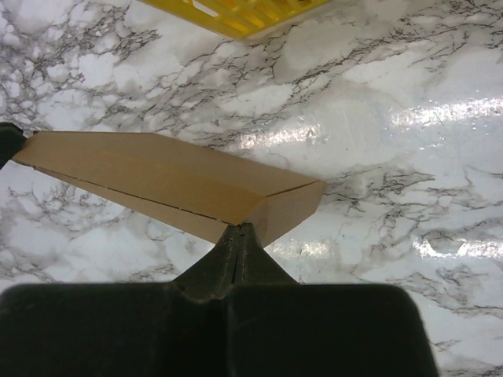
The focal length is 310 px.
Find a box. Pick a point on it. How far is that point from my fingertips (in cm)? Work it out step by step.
Where the fingertips would meet: at (240, 231), depth ≈ 14.9 cm
Box: at (200, 190), depth ≈ 17.6 cm
Forward = object depth − fingertip depth = 17.6 − 14.9 = 2.7 cm
Right of the fingertips ≈ -2.4 cm
Down from the fingertips ≈ -1.9 cm
Distance = √(forward² + right² + down²) = √(2.7² + (-2.4)² + (-1.9)²) = 4.1 cm
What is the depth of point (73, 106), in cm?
39.5
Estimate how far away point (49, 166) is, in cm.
21.0
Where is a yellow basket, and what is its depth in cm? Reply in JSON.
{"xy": [236, 19], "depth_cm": 24.6}
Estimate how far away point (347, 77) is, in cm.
27.1
